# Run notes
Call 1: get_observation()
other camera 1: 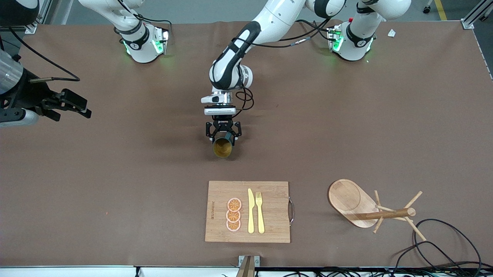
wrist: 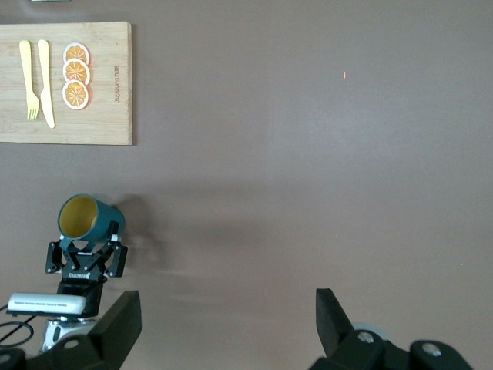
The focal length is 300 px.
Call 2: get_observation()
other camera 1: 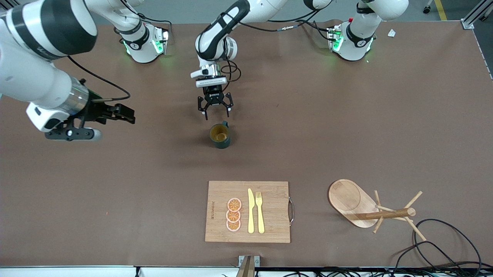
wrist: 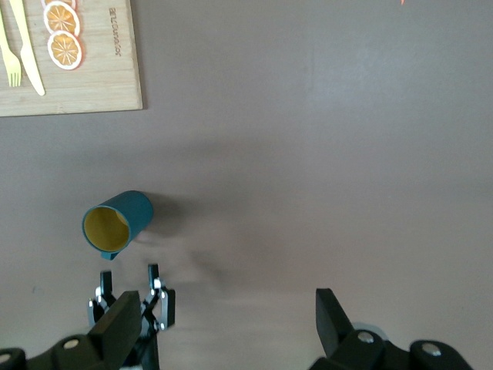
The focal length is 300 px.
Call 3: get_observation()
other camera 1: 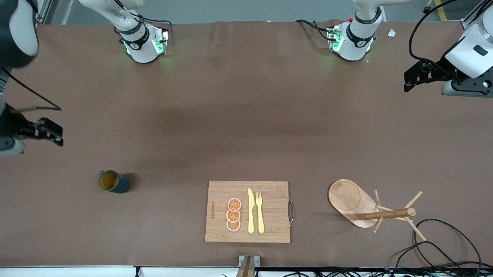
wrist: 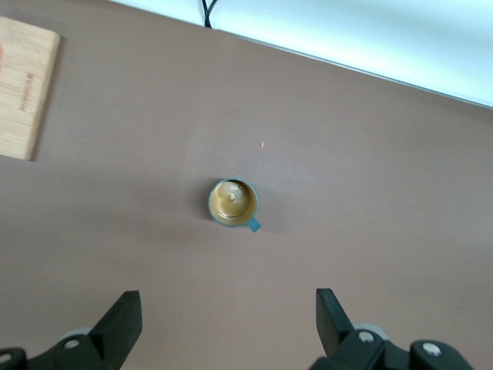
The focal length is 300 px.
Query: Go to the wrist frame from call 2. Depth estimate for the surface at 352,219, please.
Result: It's about 52.0 cm away.
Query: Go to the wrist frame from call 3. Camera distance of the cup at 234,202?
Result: The cup at 234,202 sits about 58.1 cm away.
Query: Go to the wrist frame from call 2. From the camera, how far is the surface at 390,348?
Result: 10.4 cm.
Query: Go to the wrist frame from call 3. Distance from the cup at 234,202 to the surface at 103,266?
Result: Around 27.6 cm.
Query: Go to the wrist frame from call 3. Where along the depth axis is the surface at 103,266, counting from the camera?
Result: 56.5 cm from the camera.
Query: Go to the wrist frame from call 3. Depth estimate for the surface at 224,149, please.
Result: Estimated at 58.1 cm.
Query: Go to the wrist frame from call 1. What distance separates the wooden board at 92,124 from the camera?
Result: It's 59.9 cm away.
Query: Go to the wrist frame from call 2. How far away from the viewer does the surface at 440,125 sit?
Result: Depth: 46.7 cm.
